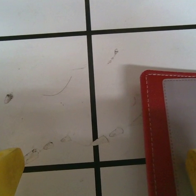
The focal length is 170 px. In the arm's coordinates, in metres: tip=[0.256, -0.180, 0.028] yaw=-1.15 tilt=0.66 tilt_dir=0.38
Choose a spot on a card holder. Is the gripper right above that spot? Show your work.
Card holder: at (155, 133)
Where the gripper would land: (103, 152)
Error right in the picture ≈ 0.033 m
Error up in the picture ≈ 0.013 m
Picture right, in the arm's axes = (cos(yaw), sin(yaw)) = (cos(-1.15), sin(-1.15)) = (0.408, -0.913)
Picture up, in the arm's axes = (-sin(yaw), cos(yaw)) = (0.913, 0.408)
Move = error right × picture right + error up × picture up = 0.033 × (0.408, -0.913) + 0.013 × (0.913, 0.408) = (0.025, -0.025) m
New position = tip + move = (0.256, -0.180) + (0.025, -0.025) = (0.281, -0.205) m
Length of the move = √(0.025² + (-0.025)²) = 0.035 m
Lined up (within 0.02 m)? 0.035 ≥ 0.02, so no
